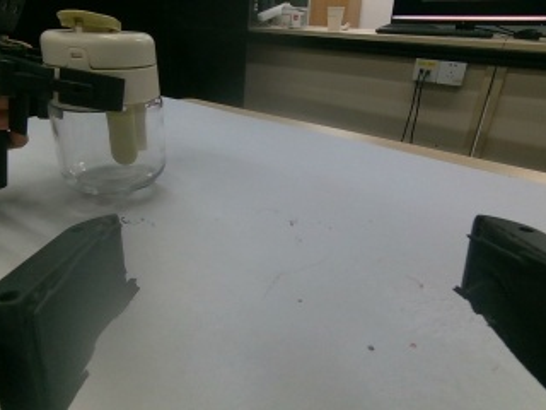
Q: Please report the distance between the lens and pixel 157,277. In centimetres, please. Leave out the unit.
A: 22.8
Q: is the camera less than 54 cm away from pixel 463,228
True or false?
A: True.
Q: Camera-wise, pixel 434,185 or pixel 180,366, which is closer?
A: pixel 180,366
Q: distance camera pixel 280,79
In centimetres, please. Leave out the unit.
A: 170.1
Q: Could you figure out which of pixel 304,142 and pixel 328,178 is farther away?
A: pixel 304,142
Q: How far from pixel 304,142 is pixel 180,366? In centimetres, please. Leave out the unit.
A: 33.7
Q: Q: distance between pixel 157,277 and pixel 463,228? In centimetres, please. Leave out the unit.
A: 23.1
